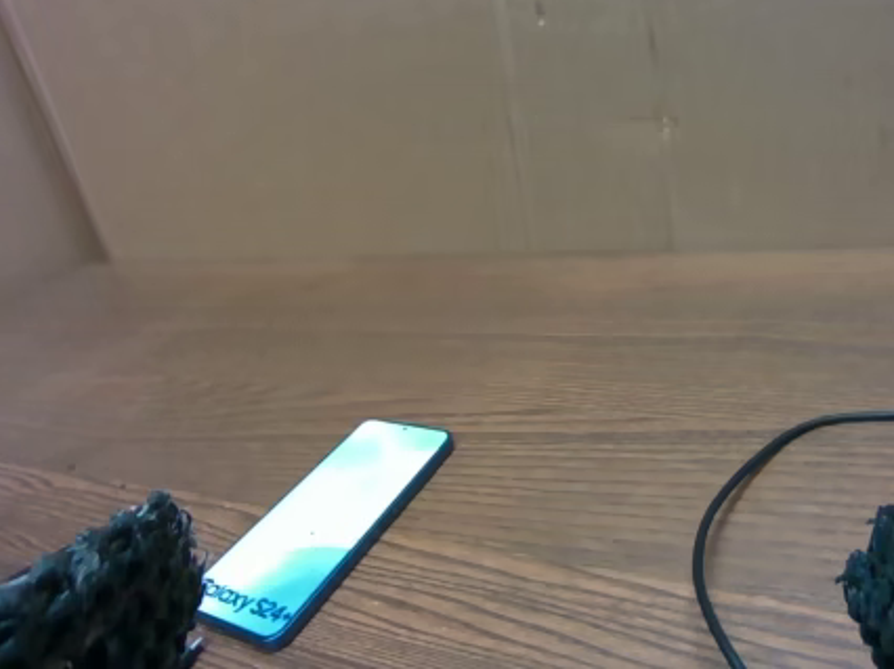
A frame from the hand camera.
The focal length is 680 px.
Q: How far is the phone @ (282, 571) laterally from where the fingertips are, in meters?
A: 0.134 left
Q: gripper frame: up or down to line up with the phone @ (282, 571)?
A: down
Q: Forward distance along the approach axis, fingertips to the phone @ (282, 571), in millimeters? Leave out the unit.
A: 184
